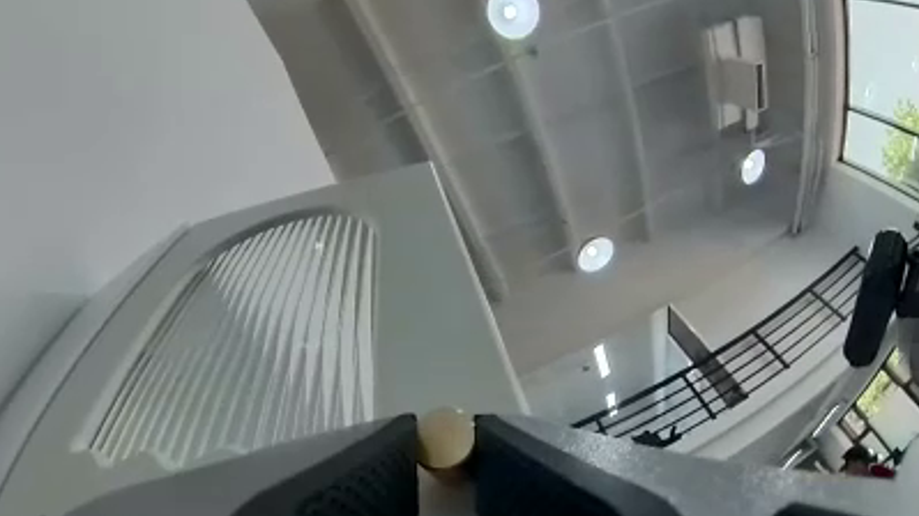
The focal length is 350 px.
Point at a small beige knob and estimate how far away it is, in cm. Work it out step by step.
Pixel: (443, 436)
Edge pixels: (445, 408), (445, 471)
Size in pixels = 471 - 408 = 63 px
Physical size ≈ 1.6 cm
Depth = focal length * physical size / size in pixels = 350 * 1.6 / 63 = 8.9 cm
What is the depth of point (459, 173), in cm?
482.3
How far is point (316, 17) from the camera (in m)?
3.60
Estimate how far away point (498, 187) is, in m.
4.97
